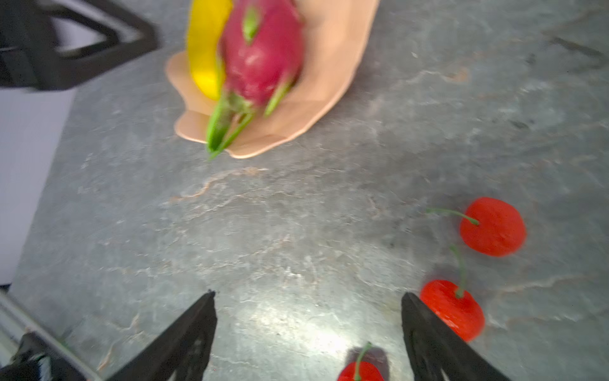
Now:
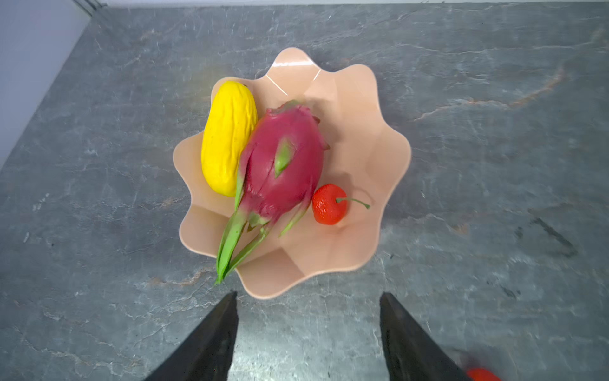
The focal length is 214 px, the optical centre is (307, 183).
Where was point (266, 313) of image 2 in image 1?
[267, 203]
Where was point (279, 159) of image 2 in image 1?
[247, 24]
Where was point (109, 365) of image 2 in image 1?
[147, 270]
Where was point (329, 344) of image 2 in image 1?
[326, 217]
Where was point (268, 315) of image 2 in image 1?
[269, 204]
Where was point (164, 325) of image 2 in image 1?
[184, 231]
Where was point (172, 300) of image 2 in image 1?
[188, 210]
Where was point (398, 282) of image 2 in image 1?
[392, 146]
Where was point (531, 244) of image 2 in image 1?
[547, 67]
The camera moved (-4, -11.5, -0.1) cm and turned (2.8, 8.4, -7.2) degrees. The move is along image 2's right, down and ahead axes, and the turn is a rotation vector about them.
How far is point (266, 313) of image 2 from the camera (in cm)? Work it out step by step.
Same point in image 1: (267, 203)
Lens distortion: small, but non-square pixels can throw off triangulation
Depth ≈ 24.5 cm
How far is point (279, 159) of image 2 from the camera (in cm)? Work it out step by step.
Same point in image 1: (247, 24)
Lens distortion: small, but non-square pixels can throw off triangulation
Depth ≈ 19.3 cm
